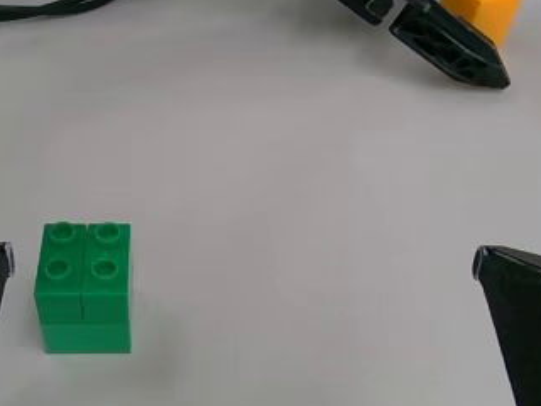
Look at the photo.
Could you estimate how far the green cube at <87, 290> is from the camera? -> ~21 centimeters
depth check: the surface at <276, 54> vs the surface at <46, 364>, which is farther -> The surface at <276, 54>
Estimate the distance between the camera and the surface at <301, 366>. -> ~24 centimeters
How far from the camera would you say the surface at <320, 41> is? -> ~39 centimeters
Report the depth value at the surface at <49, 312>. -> ~21 centimeters
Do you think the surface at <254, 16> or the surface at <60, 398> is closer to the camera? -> The surface at <60, 398>
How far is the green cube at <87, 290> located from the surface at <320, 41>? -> ~24 centimeters
